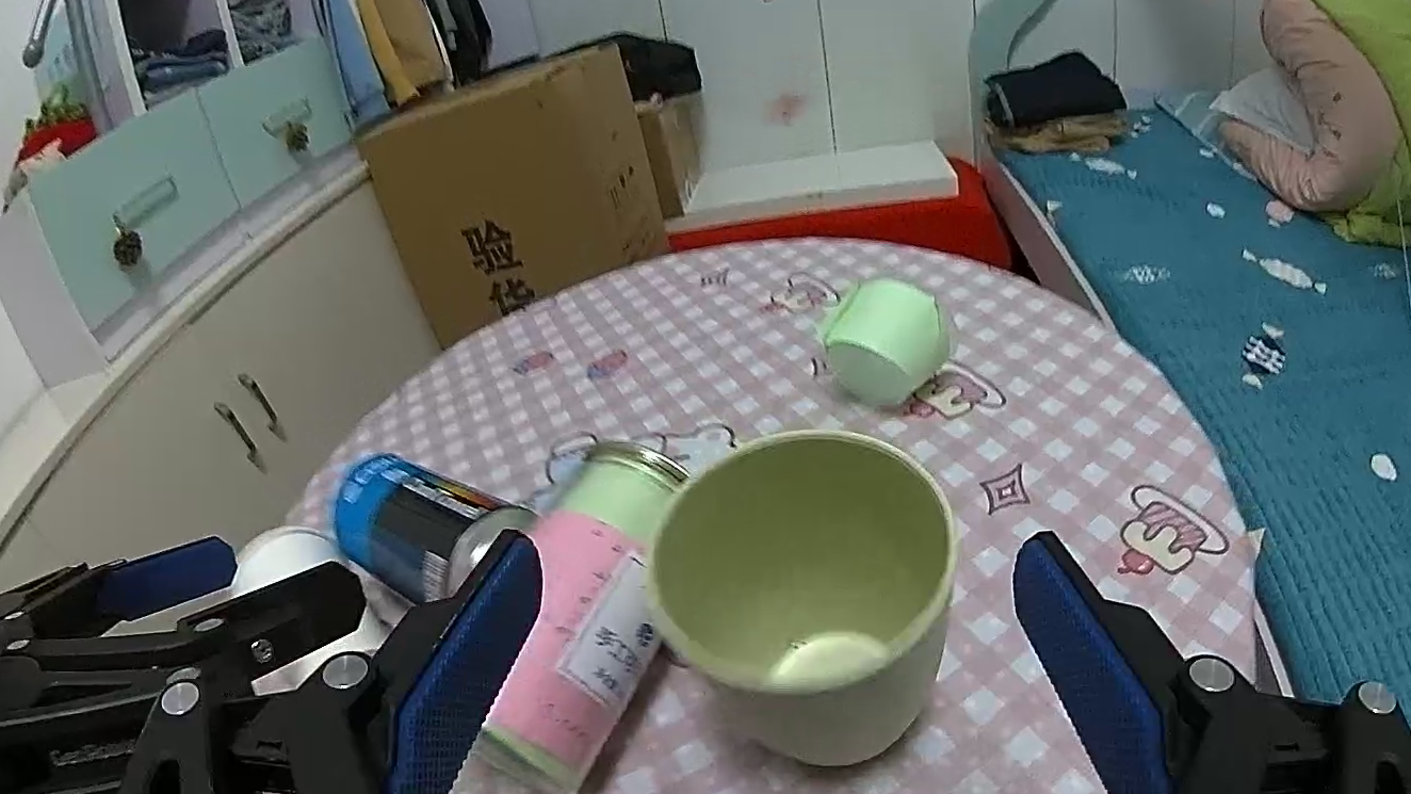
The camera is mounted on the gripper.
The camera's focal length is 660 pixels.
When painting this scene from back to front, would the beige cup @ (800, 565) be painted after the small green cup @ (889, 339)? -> yes
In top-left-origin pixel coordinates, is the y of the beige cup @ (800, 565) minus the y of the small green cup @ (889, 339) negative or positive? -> positive
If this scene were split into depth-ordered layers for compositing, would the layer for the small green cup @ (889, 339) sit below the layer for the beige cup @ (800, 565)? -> yes
